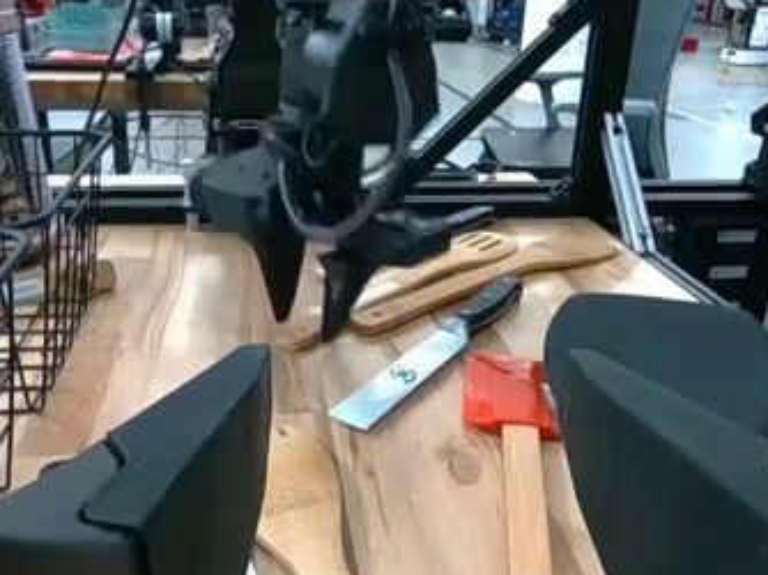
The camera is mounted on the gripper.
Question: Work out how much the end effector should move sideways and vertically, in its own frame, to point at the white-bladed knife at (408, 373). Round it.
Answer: right by 2cm and down by 17cm

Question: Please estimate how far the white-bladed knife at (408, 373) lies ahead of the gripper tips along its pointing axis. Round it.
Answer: 32cm

